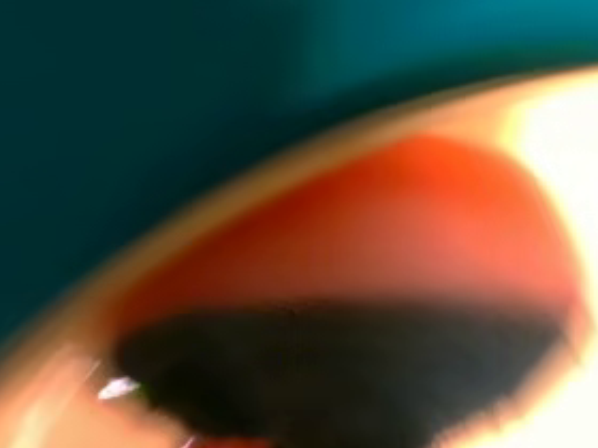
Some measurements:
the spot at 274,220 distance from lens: 0.089 m
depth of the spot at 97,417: 0.099 m
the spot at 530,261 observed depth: 0.098 m
